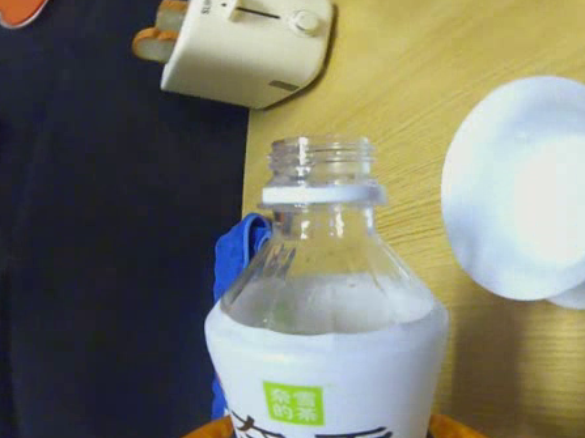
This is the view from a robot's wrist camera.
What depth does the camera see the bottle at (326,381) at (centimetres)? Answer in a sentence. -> The camera is 7.5 cm from the bottle at (326,381).
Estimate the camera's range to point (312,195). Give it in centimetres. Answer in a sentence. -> The depth is 9.0 cm.
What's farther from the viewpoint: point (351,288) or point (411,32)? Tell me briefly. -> Farther: point (411,32)
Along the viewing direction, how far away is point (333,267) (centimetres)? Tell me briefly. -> About 9.1 cm from the camera.
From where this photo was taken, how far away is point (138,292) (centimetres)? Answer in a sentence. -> Point (138,292) sits about 49.8 cm away.
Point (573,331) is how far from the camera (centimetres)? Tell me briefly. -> Approximately 15.5 cm.
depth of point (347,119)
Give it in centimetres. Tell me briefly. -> Estimated at 36.9 cm.
